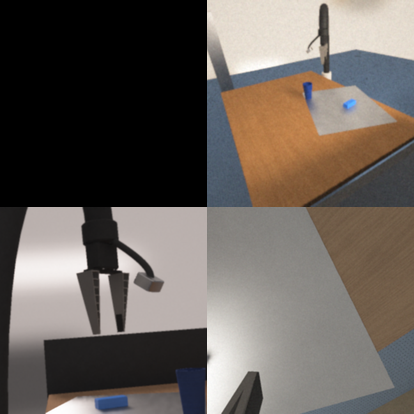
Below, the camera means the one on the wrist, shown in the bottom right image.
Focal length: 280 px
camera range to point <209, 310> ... 0.352 m
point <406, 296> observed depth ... 0.316 m
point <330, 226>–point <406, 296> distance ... 0.121 m
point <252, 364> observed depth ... 0.399 m
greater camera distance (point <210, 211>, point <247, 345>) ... point <247, 345>
